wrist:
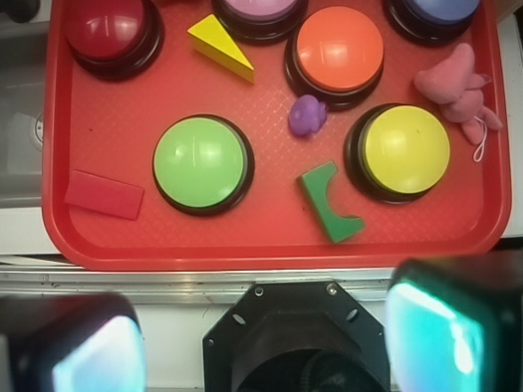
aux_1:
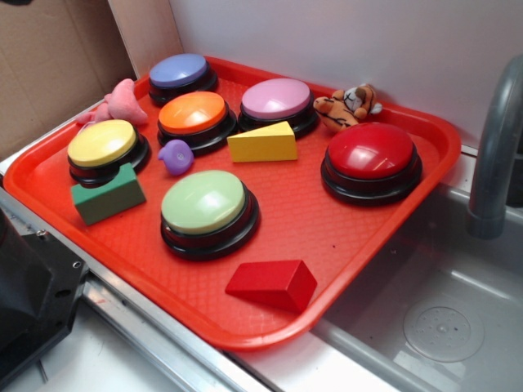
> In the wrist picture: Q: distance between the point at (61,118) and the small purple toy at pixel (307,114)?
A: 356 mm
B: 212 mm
B
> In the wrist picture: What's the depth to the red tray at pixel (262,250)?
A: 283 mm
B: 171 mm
A
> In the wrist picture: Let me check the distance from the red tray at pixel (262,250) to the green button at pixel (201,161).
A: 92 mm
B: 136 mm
A
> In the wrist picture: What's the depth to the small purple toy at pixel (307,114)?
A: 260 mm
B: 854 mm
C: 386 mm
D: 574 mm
A
